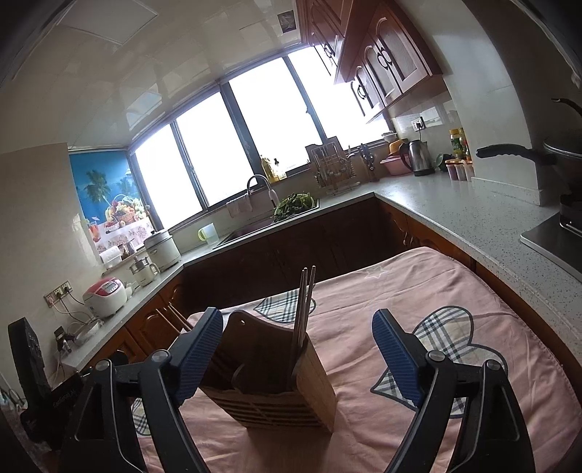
What's the distance to the table at pixel x=455, y=291 from the camera position (feet)? No need to be exact. Digits only.
1

Tell me: point x=466, y=370 or the holder at pixel x=276, y=378, which is nearer the camera?
point x=466, y=370

From this vantage point, how far off is point x=316, y=133 (feet)? No need to be exact. Digits only.
6

Estimate the true distance between the holder at pixel x=276, y=378 and point x=132, y=189. [feet] No need to be exact. Digits only.
9

From this vantage point, how far off is point x=167, y=270 (feet)? No need to be exact. Digits only.
5

From the camera, how far is point x=280, y=176 (feet)? No need to be exact. Digits only.
6

I need to know which of point x=174, y=144 and point x=389, y=205 is farther from the camera.
point x=174, y=144

